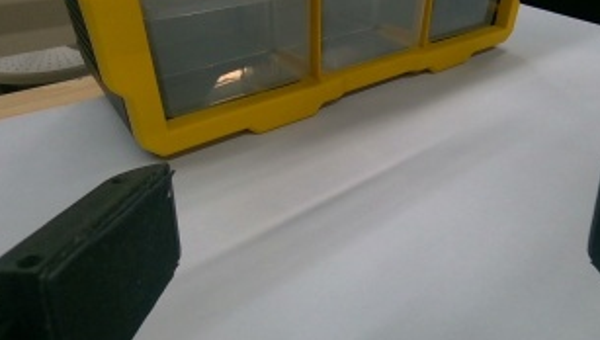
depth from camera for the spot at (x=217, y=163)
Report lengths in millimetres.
about 284 millimetres
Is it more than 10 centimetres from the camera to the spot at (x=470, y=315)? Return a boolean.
true
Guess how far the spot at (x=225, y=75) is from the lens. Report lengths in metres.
about 0.29 metres
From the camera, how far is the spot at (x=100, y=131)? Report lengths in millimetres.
about 318 millimetres
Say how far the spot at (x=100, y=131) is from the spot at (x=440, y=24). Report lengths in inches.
about 12 inches
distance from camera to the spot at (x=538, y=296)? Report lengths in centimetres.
about 19 centimetres
